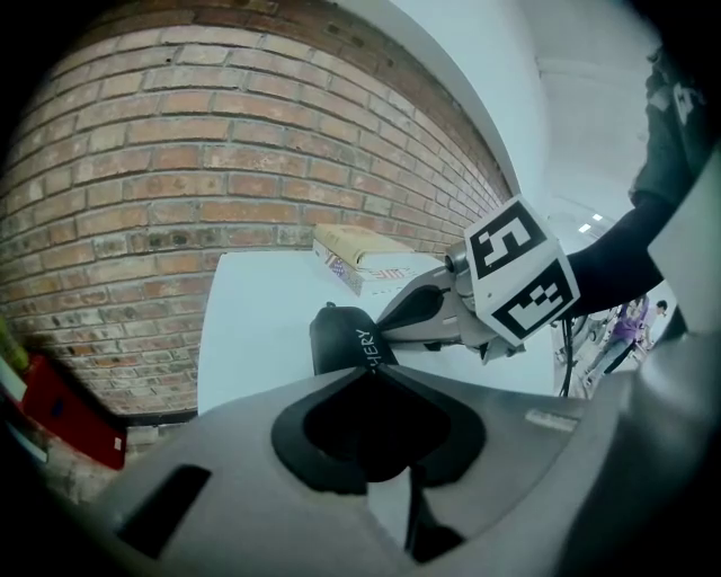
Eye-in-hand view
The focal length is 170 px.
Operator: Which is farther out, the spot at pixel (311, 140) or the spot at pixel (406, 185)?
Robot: The farther one is the spot at pixel (406, 185).
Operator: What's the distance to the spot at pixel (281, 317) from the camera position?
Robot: Approximately 0.217 m.
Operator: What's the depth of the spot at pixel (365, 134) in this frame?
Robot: About 0.383 m.
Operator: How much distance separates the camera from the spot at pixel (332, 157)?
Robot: Looks like 0.375 m.
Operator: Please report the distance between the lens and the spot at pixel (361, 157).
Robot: About 0.414 m.
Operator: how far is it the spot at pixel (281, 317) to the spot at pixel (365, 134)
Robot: Close to 0.507 m.
